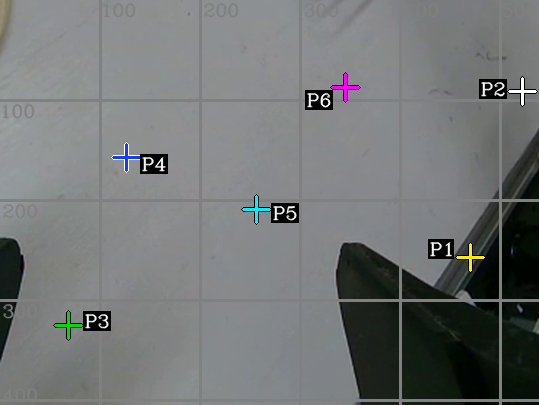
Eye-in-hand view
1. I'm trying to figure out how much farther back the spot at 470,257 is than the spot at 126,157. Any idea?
234 mm
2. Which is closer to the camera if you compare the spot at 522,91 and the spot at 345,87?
The spot at 345,87
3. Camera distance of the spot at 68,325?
351 mm
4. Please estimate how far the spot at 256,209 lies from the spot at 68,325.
164 mm
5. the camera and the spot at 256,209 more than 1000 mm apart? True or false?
False
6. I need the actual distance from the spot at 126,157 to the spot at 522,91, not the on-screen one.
486 mm
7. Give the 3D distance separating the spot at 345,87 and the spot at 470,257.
233 mm
